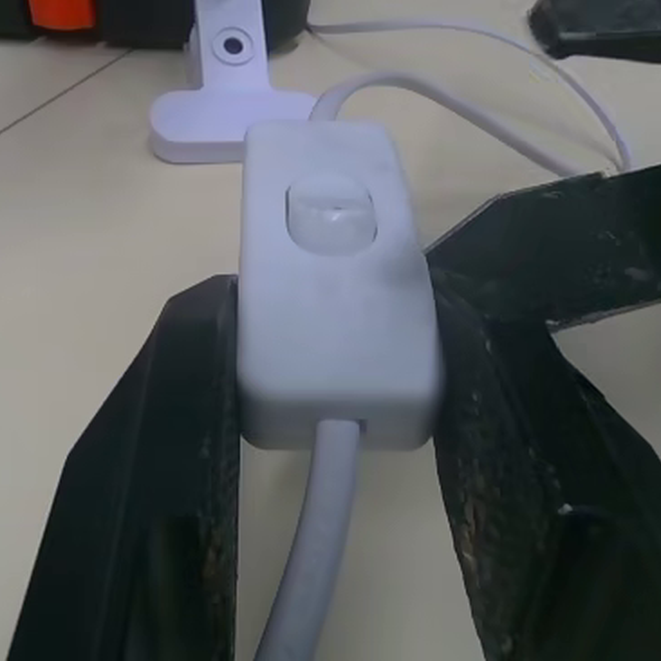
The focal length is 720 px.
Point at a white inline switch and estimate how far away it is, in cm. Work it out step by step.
Position in the image: (335, 295)
Edges: (239, 285), (430, 285)
Size in pixels = 430 - 239 = 191 px
Real size ≈ 2.3 cm
Distance = focal length * real size / size in pixels = 720 * 2.3 / 191 = 8.7 cm
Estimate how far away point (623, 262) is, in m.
0.115
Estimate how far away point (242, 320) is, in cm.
8.3
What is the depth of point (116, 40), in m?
0.355
